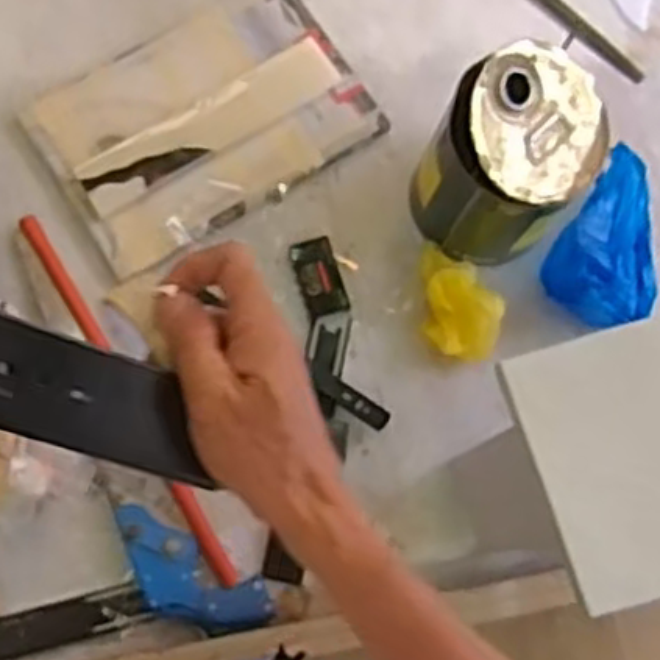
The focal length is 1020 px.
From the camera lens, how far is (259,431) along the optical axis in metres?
0.45

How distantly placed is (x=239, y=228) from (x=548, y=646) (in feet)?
2.38

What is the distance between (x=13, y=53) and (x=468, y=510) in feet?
2.46

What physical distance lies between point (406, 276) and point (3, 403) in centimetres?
78.7

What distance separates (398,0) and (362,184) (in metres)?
0.24

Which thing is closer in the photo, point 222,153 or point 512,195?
point 512,195

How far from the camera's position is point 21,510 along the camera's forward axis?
1.01 metres

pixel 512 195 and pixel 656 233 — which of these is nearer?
pixel 512 195

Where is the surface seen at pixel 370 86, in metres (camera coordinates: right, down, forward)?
(0.047, -0.293, 1.233)

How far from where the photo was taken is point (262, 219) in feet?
3.80

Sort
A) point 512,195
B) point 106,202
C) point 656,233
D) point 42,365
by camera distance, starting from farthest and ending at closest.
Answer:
point 656,233 > point 106,202 > point 512,195 > point 42,365

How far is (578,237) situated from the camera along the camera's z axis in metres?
1.13

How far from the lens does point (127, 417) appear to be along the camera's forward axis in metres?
0.44

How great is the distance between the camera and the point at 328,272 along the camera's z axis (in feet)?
3.78

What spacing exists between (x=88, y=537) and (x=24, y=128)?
476 millimetres

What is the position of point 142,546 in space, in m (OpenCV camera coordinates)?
(-0.194, 0.224, 1.048)

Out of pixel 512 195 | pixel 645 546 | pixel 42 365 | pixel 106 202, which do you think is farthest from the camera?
pixel 106 202

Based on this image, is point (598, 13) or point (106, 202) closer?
point (106, 202)

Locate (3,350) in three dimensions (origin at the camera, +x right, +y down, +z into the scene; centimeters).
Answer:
(-13.6, 0.9, 41.7)

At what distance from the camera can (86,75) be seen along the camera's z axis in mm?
1177

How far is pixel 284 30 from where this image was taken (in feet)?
4.03

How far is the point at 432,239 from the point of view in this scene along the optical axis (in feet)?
3.81

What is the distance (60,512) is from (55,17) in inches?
23.62
